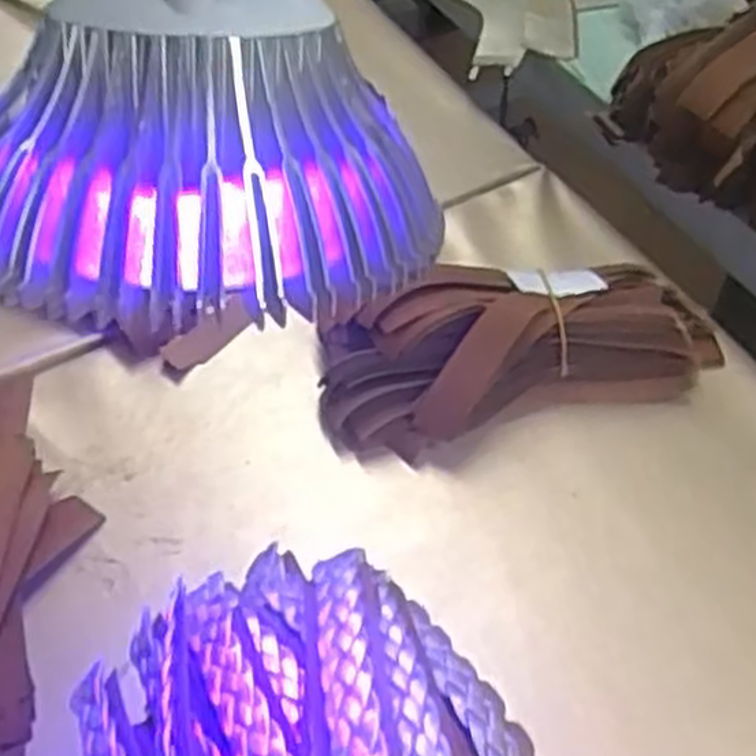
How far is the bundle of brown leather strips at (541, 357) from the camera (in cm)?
47.6
